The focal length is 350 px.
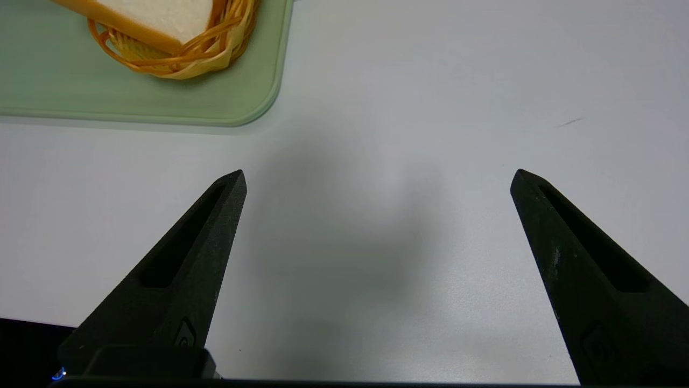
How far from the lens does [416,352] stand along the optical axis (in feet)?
0.661

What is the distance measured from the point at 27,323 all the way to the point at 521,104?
1.174 feet

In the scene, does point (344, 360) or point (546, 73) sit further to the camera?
point (546, 73)

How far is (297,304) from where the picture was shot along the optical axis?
8.45 inches

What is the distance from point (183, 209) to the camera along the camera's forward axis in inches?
9.29

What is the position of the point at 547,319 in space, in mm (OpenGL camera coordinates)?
(114, -71, -198)

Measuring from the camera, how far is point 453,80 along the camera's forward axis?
0.236 meters

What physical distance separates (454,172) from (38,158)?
300 mm

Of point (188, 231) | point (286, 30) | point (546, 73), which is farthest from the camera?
point (286, 30)

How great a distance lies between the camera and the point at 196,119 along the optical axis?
0.244 meters

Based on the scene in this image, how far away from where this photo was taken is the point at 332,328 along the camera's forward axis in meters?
0.210

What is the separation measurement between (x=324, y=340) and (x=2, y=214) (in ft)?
0.818

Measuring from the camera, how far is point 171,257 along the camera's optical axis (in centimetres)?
8.2

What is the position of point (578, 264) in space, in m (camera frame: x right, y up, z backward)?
(0.052, -0.015, -0.078)

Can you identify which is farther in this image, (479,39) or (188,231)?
(479,39)

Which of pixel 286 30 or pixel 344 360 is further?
pixel 286 30

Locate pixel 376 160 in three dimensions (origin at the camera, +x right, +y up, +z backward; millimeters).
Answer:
(19, 24, -229)

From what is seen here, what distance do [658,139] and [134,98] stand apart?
0.354 metres

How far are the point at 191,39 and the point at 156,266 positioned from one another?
18.1cm

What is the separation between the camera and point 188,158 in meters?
0.244

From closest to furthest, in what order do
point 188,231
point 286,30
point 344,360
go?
point 188,231
point 344,360
point 286,30

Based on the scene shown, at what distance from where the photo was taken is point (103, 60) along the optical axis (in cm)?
26.7
